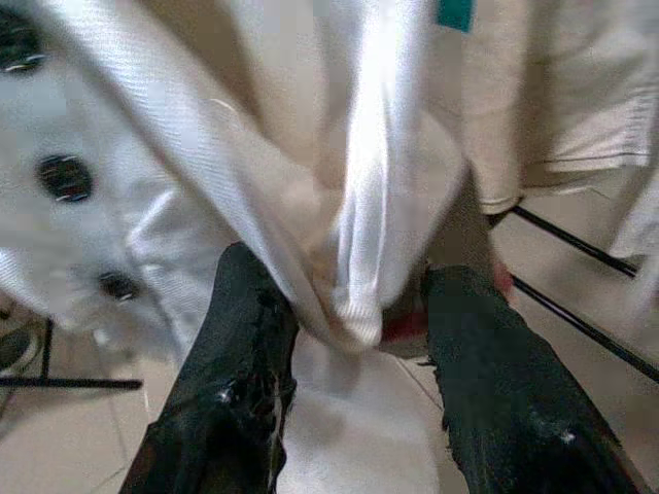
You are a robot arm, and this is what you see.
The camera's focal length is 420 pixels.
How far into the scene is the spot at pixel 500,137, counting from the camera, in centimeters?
Somewhere near 35.5 cm.
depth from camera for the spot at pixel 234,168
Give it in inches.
Approximately 2.6 in.
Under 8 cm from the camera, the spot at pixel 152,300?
Nope.
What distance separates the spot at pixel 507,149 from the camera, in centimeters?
Close to 36.3 cm.
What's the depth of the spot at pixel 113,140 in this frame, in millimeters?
Its depth is about 75 mm.
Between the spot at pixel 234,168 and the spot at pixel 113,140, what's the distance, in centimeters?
approx 2.7 cm
